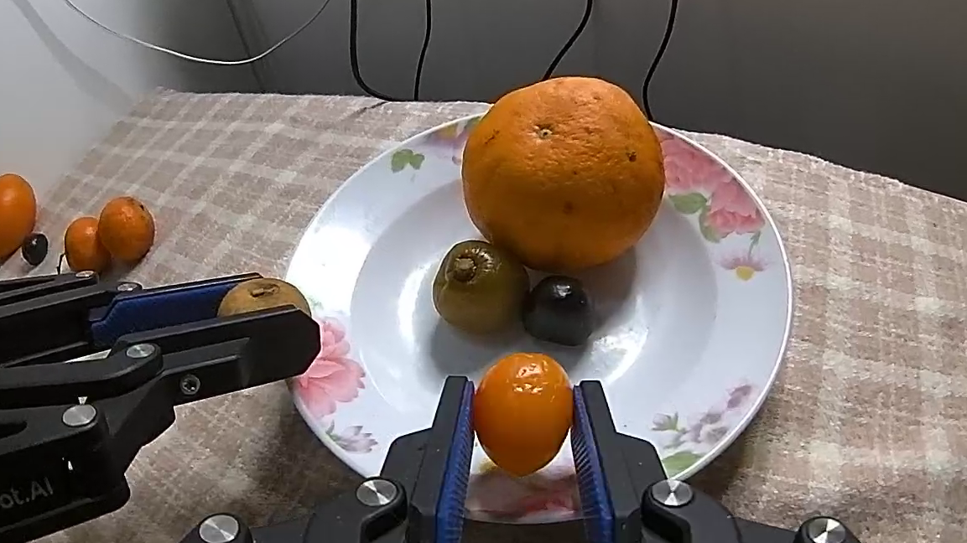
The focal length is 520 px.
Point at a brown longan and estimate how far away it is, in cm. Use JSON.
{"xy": [261, 299], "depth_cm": 12.6}
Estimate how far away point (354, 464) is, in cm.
12.6
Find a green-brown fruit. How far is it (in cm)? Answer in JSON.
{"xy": [479, 287], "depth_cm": 16.6}
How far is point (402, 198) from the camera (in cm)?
21.5
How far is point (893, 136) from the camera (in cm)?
31.7
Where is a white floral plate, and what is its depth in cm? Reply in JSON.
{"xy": [679, 339], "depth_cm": 16.6}
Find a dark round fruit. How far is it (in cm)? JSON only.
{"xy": [556, 307], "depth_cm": 16.7}
